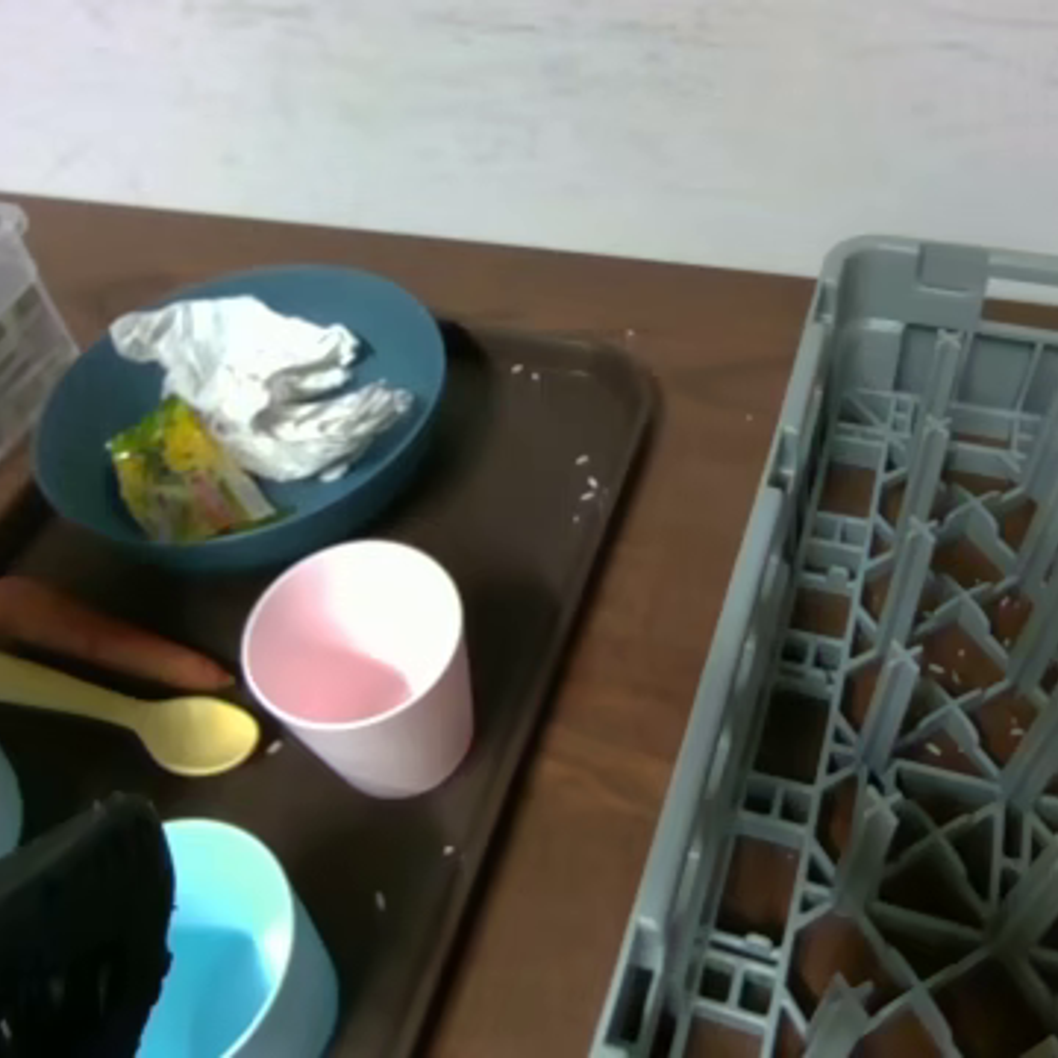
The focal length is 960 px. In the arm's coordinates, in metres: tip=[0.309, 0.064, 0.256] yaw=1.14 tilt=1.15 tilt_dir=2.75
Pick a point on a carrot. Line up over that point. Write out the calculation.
Carrot: pixel (36, 615)
Where the gripper would land: below the image
Error right in the image ≈ -0.278 m
Error up in the image ≈ 0.205 m
Image right, in the arm's axes = (cos(yaw), sin(yaw)) = (cos(1.14), sin(1.14)) = (0.418, 0.909)
Image up, in the arm's axes = (-sin(yaw), cos(yaw)) = (-0.909, 0.418)
Move = error right × image right + error up × image up = -0.278 × (0.418, 0.909) + 0.205 × (-0.909, 0.418) = (-0.303, -0.167) m
New position = tip + move = (0.309, 0.064) + (-0.303, -0.167) = (0.006, -0.103) m
Length of the move = √((-0.303)² + (-0.167)²) = 0.346 m
Lined up before the move (within 0.02 m)? 0.346 ≥ 0.02, so no
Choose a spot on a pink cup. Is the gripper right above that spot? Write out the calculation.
Pink cup: pixel (357, 674)
Where the gripper would land: below the image
Error right in the image ≈ -0.123 m
Error up in the image ≈ 0.165 m
Image right, in the arm's axes = (cos(yaw), sin(yaw)) = (cos(1.14), sin(1.14)) = (0.418, 0.909)
Image up, in the arm's axes = (-sin(yaw), cos(yaw)) = (-0.909, 0.418)
Move = error right × image right + error up × image up = -0.123 × (0.418, 0.909) + 0.165 × (-0.909, 0.418) = (-0.201, -0.043) m
New position = tip + move = (0.309, 0.064) + (-0.201, -0.043) = (0.108, 0.021) m
Length of the move = √((-0.201)² + (-0.043)²) = 0.206 m
Lined up (within 0.02 m)? 0.206 ≥ 0.02, so no
